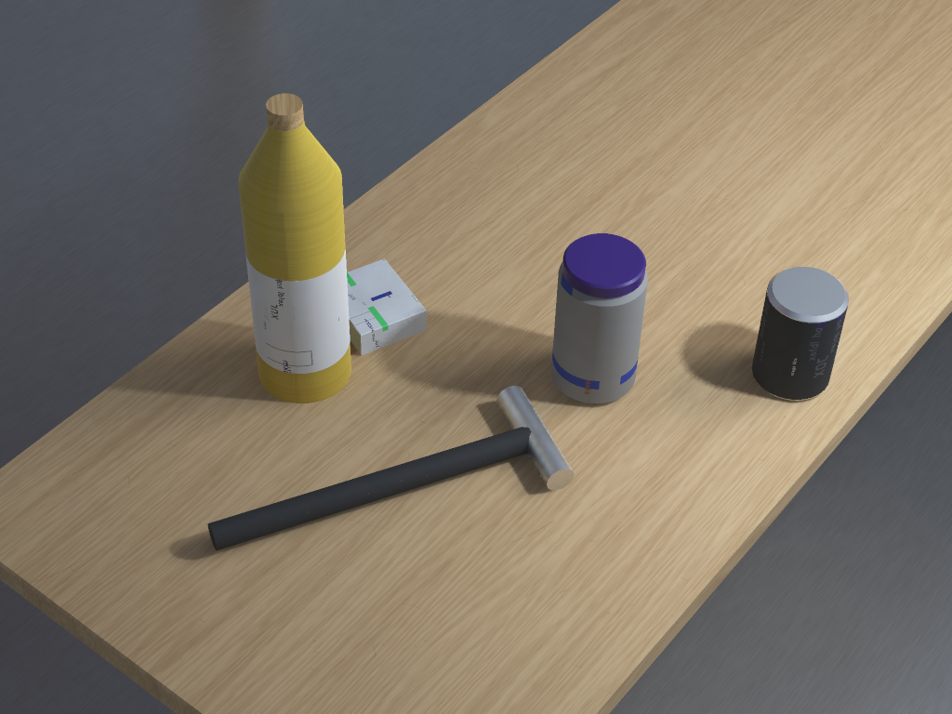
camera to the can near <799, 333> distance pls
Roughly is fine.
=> around 1.5 m
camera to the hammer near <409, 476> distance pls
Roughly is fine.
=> around 1.5 m
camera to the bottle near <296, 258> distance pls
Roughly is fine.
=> around 1.4 m
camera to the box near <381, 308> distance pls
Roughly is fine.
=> around 1.6 m
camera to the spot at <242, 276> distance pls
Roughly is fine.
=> around 2.8 m
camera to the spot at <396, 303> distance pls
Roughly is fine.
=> around 1.6 m
